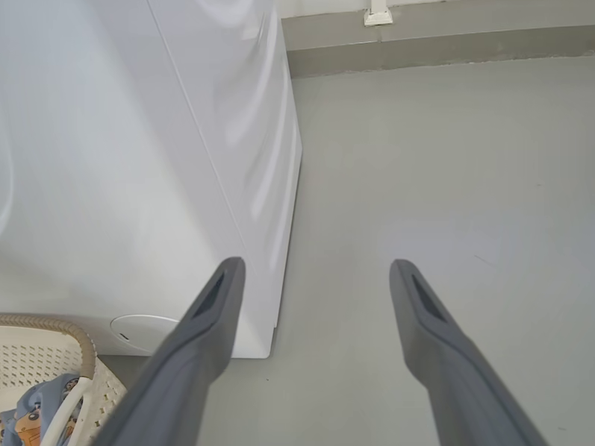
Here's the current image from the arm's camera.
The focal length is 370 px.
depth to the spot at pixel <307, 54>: 28.9 in
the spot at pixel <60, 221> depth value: 9.1 in
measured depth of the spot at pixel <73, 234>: 9.5 in
